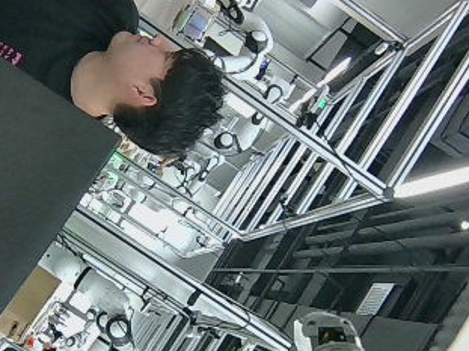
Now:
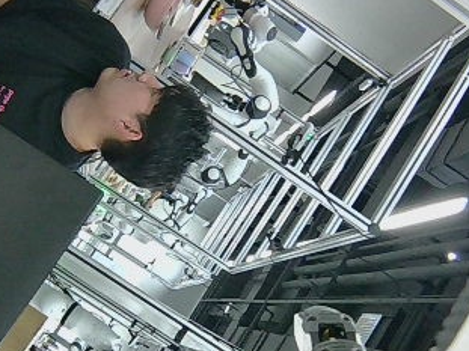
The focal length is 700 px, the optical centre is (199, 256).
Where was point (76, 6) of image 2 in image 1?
out of view
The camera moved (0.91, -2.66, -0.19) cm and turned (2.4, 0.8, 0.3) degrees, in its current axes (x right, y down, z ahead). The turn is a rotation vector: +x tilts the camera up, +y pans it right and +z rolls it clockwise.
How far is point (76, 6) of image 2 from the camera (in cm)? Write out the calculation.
Same point in image 1: out of view, so can't triangulate
Depth by eye ≈ 155.7 cm
